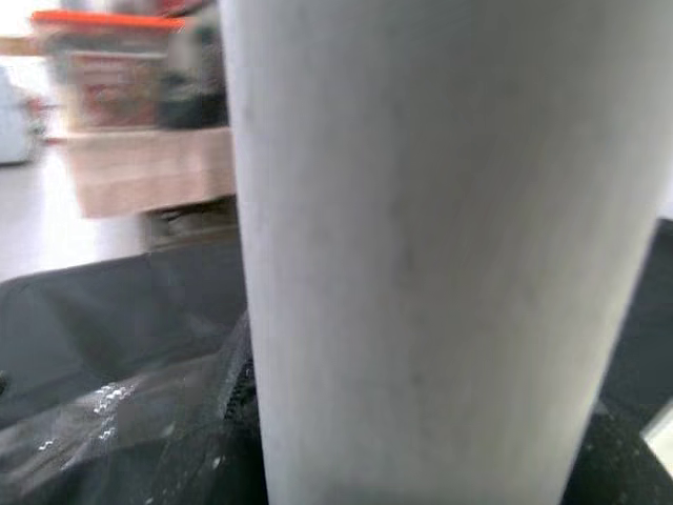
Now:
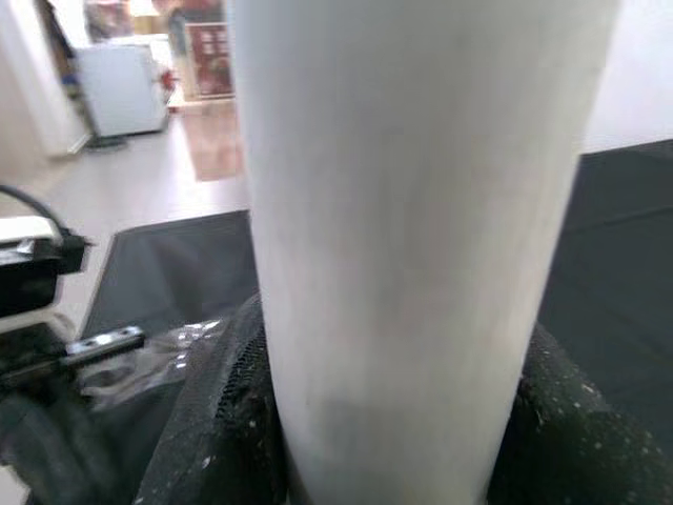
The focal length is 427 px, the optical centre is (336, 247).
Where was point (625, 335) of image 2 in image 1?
hidden
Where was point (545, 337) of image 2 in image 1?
on the gripper
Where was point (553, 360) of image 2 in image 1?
on the gripper
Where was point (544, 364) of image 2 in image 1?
on the gripper
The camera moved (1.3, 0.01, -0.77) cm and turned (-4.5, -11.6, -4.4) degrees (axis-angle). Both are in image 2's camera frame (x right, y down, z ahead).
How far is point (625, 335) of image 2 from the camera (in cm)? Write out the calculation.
Match in image 1: hidden, so can't triangulate
Depth ~ 35.6 cm
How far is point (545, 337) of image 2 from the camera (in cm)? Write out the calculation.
Match in image 1: it moves with the camera, so can't triangulate
Depth ~ 6.8 cm
